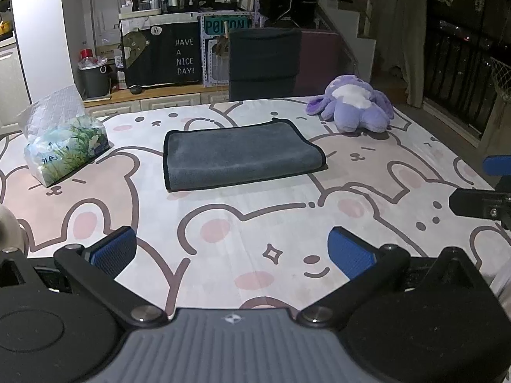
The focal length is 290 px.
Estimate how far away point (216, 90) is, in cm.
228.1
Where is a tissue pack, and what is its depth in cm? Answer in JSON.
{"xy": [65, 138], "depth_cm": 50.3}
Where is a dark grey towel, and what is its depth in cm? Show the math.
Location: (270, 150)
Endpoints: (163, 162), (314, 144)
Size in the image = √((314 − 163)² + (162 − 144)²) = 152 px
Actual size ≈ 30.0 cm
Depth = focal length × actual size / size in the image = 290 × 30.0 / 152 = 57.2 cm
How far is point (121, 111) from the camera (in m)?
2.207
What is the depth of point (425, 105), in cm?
260.3
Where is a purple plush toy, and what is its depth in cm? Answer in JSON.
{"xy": [350, 99], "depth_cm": 67.0}
